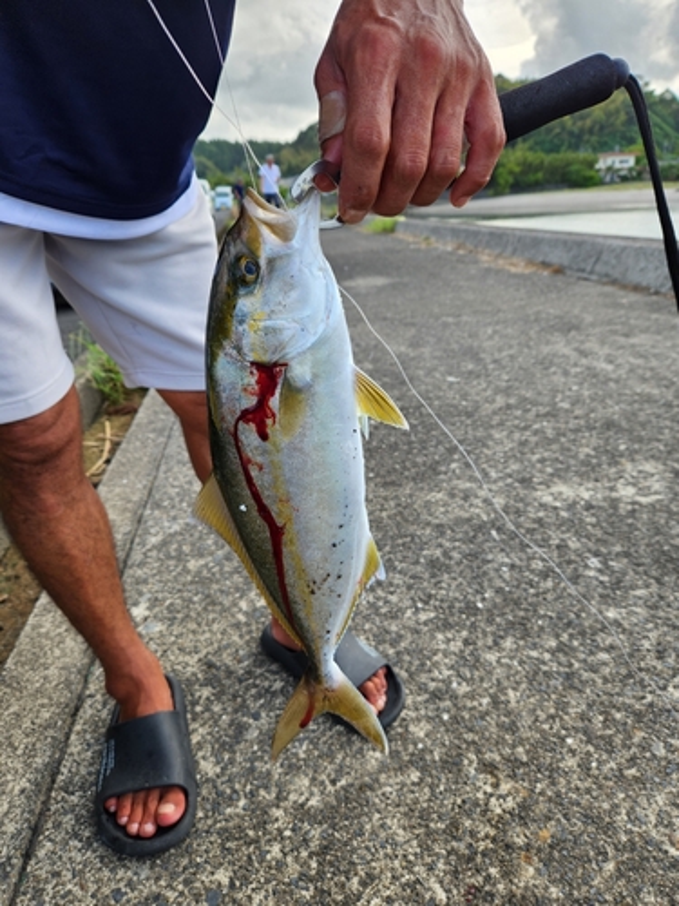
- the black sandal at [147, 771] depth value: 760 mm
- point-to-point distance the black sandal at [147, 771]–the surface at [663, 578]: 625 mm
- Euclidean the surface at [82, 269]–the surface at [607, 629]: 682 mm
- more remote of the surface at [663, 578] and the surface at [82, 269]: The surface at [663, 578]
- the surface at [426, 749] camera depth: 775 mm
